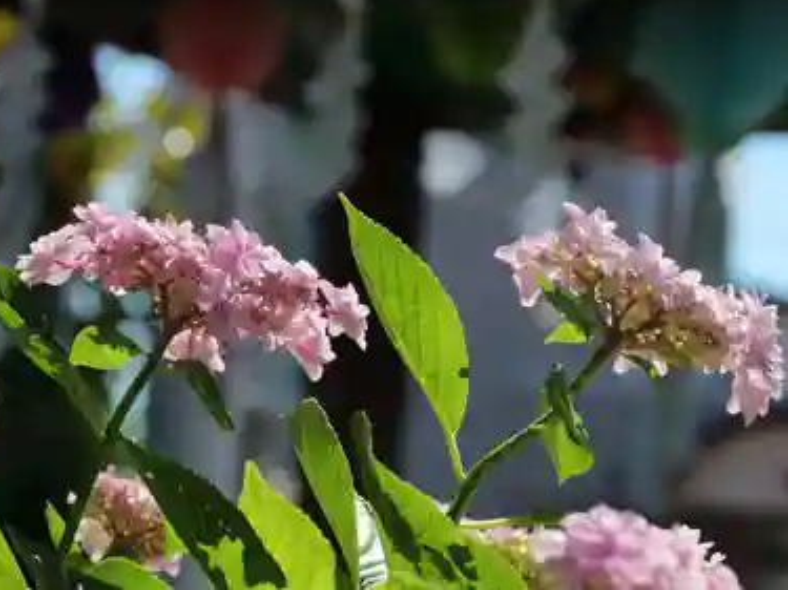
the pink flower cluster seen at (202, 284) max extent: 13.0 centimetres
